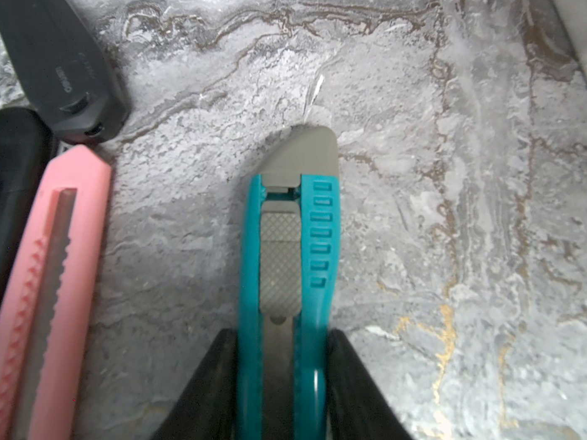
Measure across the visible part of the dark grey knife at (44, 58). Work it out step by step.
Actual size ≈ 3.4 cm
Edge pixels: (17, 78), (86, 28)
Apparent size = sqrt((86 - 17)^2 + (78 - 28)^2) = 85 px
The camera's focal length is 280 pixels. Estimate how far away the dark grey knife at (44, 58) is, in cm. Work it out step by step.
Depth = focal length * actual size / apparent size = 280 * 3.4 / 85 = 11.2 cm
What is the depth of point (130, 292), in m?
0.10
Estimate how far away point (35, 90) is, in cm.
11.5
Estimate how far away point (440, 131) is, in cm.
11.4
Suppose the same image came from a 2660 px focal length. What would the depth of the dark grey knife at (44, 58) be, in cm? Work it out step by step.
Depth = focal length * actual size / apparent size = 2660 * 3.4 / 85 = 106.4 cm
